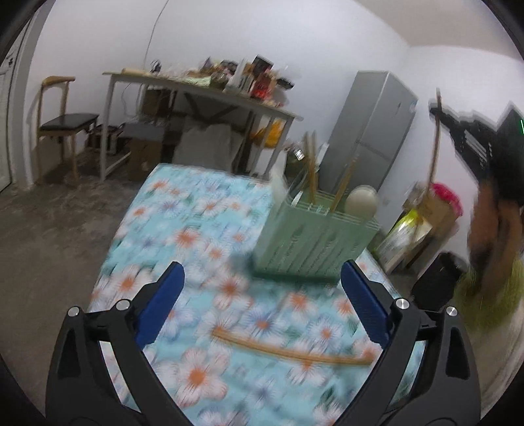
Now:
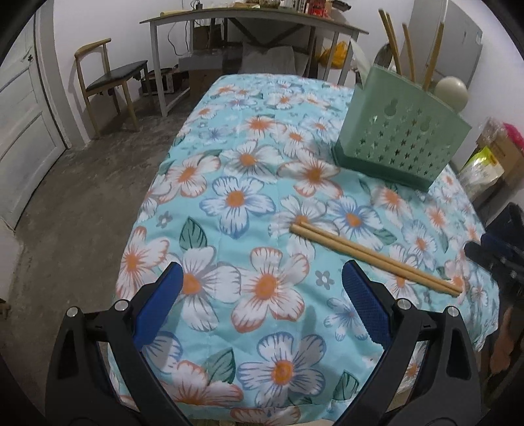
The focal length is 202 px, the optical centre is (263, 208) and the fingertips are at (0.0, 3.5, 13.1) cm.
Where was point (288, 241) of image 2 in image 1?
[210, 344]
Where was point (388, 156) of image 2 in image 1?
[295, 268]
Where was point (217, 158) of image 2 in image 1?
[151, 272]
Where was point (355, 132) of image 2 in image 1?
[265, 254]
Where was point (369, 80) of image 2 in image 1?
[279, 213]
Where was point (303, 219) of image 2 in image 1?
[221, 327]
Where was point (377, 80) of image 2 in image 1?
[286, 213]
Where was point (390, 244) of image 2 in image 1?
[295, 339]
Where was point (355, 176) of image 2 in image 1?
[264, 289]
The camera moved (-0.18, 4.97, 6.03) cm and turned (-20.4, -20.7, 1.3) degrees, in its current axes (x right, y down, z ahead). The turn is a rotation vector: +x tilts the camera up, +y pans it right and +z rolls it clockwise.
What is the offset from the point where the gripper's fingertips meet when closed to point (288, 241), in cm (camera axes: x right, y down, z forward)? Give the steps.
In image 1: (210, 344)
Lens distortion: too large to triangulate
Estimated depth ≈ 17.0 cm
Right of the camera = (x - centre x) · depth / focal length = (288 - 263) · 17.0 / 202 = 2.1 cm
Down from the camera = (y - centre y) · depth / focal length = (241 - 208) · 17.0 / 202 = 2.8 cm
From the fingertips = (right, down, depth) - fingertips = (2.1, 2.8, 17.0) - (0.0, 3.5, 13.1) = (2.1, -0.7, 3.9) cm
Between the fingers? no
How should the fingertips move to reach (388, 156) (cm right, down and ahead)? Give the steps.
In image 1: (295, 268)
Lens distortion: too large to triangulate
Estimated depth ≈ 21.9 cm
Right of the camera ≈ 16.3 cm
Down from the camera ≈ -6.8 cm
From the fingertips = (right, down, depth) - fingertips = (16.3, -6.8, 21.9) - (0.0, 3.5, 13.1) = (16.3, -10.3, 8.8) cm
Between the fingers? no
